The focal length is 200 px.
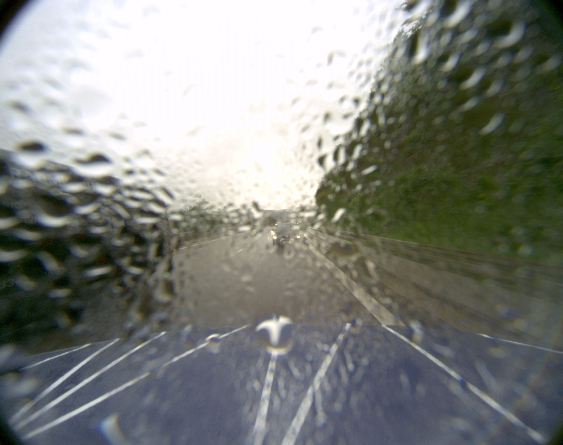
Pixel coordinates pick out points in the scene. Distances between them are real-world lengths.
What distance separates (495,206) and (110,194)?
33.8 ft

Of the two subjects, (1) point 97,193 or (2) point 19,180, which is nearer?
(2) point 19,180

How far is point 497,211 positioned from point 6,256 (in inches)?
405

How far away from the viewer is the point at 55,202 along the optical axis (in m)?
3.00

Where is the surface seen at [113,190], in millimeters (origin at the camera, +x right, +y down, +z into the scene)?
(-3506, -702, 4109)

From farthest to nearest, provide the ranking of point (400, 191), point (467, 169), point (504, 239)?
point (400, 191) > point (467, 169) > point (504, 239)

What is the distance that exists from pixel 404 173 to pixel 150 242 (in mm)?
15980

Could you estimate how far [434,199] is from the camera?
32.0 feet

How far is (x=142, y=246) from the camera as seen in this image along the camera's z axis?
4.61 m

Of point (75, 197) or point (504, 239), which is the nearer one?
point (75, 197)

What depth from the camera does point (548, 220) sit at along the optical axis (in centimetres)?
437

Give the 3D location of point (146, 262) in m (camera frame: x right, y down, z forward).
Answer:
(-3.20, 0.88, 4.65)

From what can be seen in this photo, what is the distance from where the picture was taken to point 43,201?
111 inches

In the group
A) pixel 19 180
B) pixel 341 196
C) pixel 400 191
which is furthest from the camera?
pixel 341 196

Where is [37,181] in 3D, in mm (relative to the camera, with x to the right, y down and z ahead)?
(-3444, -612, 2776)

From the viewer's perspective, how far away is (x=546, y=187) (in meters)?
5.32

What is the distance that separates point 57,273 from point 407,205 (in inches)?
588

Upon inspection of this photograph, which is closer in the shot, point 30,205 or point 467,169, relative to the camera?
point 30,205

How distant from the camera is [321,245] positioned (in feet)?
40.6

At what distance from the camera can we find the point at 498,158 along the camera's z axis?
8.12 meters

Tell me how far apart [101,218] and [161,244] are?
1833 millimetres

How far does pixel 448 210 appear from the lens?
24.5ft

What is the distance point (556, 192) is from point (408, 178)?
8.07m
